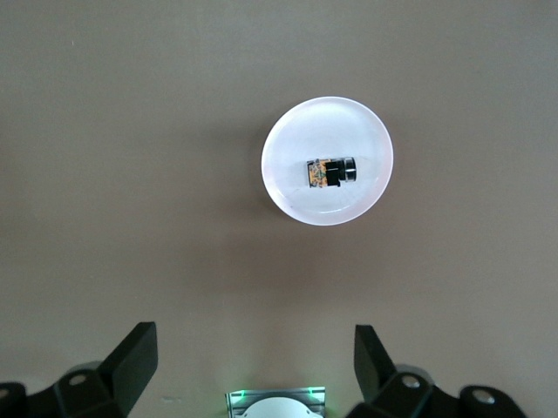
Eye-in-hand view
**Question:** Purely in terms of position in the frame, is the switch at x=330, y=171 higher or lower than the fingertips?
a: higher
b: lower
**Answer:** a: higher

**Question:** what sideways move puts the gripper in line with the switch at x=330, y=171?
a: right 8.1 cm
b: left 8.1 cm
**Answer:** a: right 8.1 cm

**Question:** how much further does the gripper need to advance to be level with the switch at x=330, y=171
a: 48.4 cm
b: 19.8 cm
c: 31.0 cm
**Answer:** c: 31.0 cm

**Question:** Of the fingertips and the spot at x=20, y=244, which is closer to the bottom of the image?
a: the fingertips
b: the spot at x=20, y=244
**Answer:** a: the fingertips

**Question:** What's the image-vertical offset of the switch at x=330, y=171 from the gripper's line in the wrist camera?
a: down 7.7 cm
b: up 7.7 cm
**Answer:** b: up 7.7 cm

